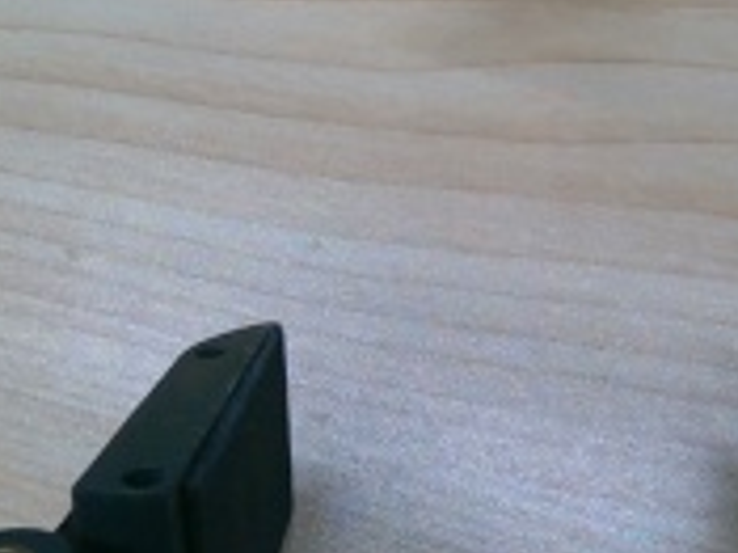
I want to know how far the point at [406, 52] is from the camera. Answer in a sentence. The point at [406, 52] lies at roughly 14.9 cm from the camera.
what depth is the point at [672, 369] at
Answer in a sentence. The point at [672, 369] lies at roughly 11.4 cm from the camera.
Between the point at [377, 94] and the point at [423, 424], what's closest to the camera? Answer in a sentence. Between the point at [377, 94] and the point at [423, 424], the lens is nearest to the point at [423, 424].
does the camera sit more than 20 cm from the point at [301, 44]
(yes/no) No
